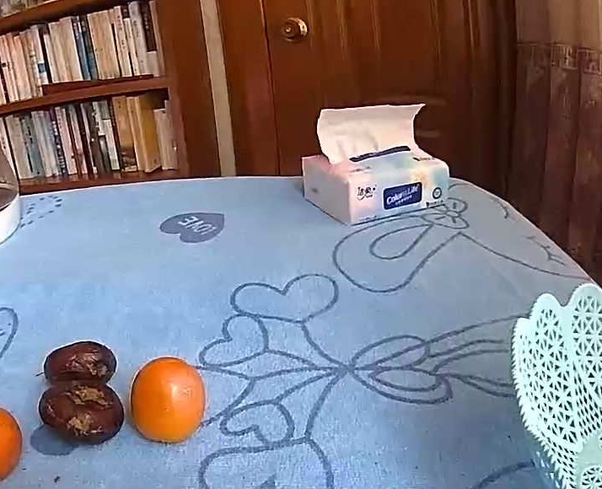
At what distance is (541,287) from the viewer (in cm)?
38.4

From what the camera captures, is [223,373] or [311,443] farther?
[223,373]

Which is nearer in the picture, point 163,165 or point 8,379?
point 8,379

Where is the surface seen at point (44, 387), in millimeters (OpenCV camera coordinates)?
(-151, 83, 271)

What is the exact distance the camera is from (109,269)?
1.338 feet

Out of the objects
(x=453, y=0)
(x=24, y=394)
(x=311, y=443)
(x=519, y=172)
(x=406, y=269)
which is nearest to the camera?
(x=311, y=443)

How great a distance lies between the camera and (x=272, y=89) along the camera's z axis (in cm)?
143.0

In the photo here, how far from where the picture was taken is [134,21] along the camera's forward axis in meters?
1.233

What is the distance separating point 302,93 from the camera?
141.8 cm

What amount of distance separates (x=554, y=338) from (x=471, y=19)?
4.105 ft

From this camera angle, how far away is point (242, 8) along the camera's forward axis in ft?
4.440

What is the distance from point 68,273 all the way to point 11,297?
54 millimetres

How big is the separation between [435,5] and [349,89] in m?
0.352

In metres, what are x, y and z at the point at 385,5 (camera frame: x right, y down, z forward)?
(0.262, -0.644, 1.290)

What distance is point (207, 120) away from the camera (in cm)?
142.1

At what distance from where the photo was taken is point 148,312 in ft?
1.137

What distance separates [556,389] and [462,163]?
123.6 centimetres

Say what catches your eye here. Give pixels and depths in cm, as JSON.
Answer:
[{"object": "blue tablecloth", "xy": [329, 276], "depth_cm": 39.2}]
